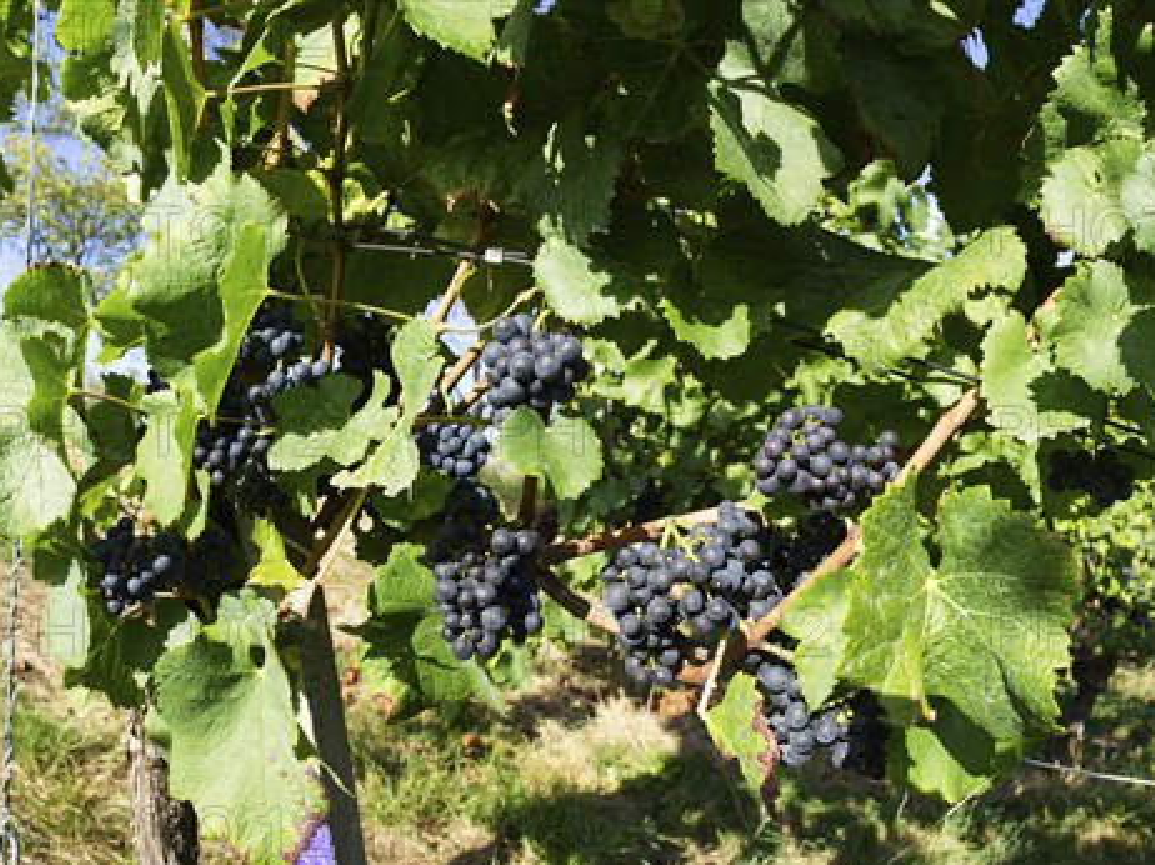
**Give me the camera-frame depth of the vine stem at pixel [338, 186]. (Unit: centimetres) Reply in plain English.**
From the lens, the vine stem at pixel [338, 186] is about 92.9 centimeters away.

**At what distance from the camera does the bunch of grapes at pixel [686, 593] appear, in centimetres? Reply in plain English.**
The camera depth at the bunch of grapes at pixel [686, 593] is 85.1 centimeters.

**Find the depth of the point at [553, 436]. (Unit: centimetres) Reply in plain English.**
In camera coordinates, the point at [553, 436] has a depth of 87.9 centimeters.

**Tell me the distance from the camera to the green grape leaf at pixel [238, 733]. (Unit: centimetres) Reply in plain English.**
The camera's distance to the green grape leaf at pixel [238, 733] comes out to 88.6 centimeters.

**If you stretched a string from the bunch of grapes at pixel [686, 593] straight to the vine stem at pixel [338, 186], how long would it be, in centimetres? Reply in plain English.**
The distance separating the bunch of grapes at pixel [686, 593] and the vine stem at pixel [338, 186] is roughly 32.5 centimeters.

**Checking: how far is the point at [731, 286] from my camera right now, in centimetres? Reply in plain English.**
In this image, the depth of the point at [731, 286] is roughly 91.1 centimeters.

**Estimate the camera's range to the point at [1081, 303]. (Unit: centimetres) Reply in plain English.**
The distance from the camera to the point at [1081, 303] is 82.3 centimeters.

